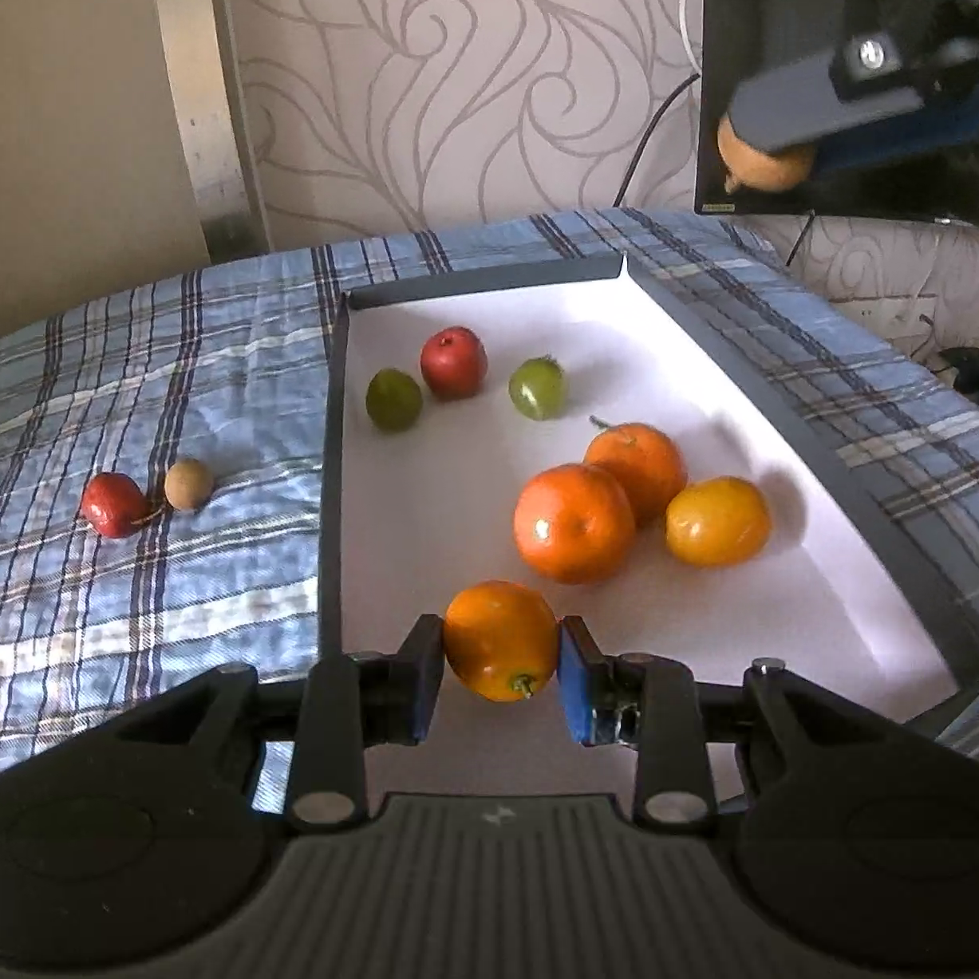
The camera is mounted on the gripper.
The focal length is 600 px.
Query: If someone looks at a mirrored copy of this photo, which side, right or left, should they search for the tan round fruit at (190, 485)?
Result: right
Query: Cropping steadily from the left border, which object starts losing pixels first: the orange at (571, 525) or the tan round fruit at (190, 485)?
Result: the tan round fruit
